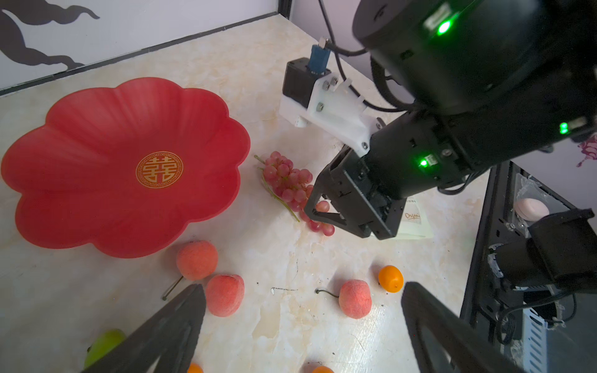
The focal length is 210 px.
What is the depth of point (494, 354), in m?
0.056
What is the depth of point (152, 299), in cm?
23.3
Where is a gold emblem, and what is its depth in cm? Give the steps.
Pixel: (160, 166)
Edges: (159, 151), (159, 188)
Span in pixels = 188 - 151 = 37 px
Real span ≈ 5.6 cm
Depth = focal length * real span / span in pixels = 210 * 5.6 / 37 = 31.8 cm
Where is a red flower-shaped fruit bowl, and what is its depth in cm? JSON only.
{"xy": [125, 168], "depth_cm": 29.2}
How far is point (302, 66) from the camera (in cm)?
16.7
